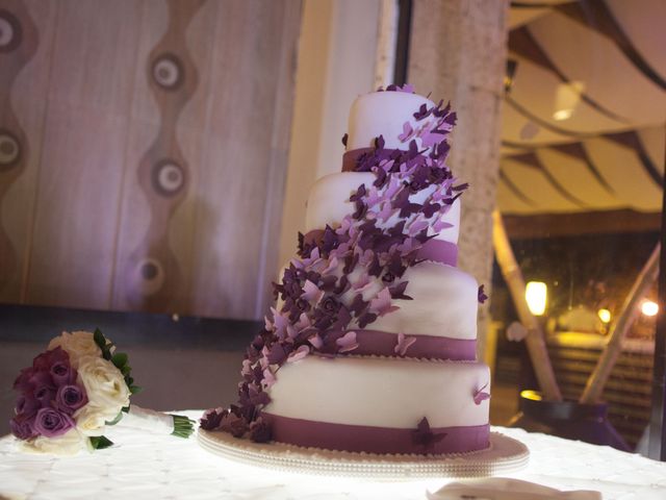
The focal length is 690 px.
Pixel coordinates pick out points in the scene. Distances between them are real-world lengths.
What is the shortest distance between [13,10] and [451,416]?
2.04 m

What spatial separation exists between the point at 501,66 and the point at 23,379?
106 inches

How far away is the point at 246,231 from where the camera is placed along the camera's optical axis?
289 cm

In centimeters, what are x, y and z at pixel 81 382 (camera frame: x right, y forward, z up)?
(-43, 118, -23)

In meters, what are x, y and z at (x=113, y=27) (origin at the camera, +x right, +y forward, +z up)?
(-0.82, 2.57, 0.83)

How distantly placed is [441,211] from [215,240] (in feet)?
5.11

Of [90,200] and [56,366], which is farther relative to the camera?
[90,200]

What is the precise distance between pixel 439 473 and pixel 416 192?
56cm

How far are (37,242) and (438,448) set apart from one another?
1737mm

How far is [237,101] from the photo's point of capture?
288 centimetres

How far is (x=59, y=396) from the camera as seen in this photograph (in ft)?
3.79

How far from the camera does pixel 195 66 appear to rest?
277cm

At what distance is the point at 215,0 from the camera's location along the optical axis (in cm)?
283

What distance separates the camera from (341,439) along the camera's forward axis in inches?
48.4

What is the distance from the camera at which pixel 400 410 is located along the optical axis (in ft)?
4.05

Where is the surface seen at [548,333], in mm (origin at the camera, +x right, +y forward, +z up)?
(917, 2918, -356)

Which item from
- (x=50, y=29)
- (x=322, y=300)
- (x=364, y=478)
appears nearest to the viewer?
(x=364, y=478)

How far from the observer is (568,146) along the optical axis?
2.93 meters

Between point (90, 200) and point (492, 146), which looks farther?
point (492, 146)

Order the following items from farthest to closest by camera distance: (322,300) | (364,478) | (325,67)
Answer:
(325,67), (322,300), (364,478)

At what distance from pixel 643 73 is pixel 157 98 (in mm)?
1880

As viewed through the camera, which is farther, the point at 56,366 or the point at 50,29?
the point at 50,29

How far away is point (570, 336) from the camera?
2842 mm
